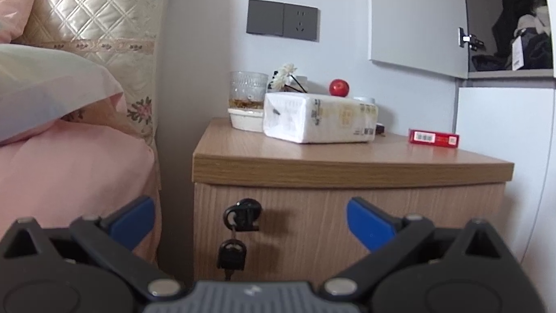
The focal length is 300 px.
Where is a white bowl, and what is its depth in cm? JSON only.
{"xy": [242, 119], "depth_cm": 44.0}
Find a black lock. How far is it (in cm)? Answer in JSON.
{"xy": [247, 209], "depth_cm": 23.7}
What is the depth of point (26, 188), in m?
0.174
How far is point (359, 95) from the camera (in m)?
0.712
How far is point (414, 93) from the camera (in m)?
0.731
